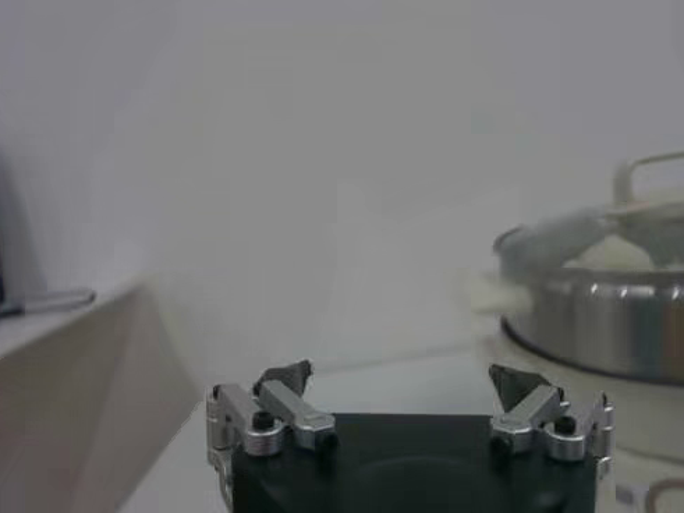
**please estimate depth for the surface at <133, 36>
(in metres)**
0.679 m.

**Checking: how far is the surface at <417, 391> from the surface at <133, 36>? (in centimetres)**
63.8 cm.

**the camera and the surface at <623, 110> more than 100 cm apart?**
Nope.

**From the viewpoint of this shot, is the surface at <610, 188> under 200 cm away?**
Yep.

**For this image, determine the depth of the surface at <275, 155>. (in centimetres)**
68.8 cm.

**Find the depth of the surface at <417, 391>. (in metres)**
0.616 m.

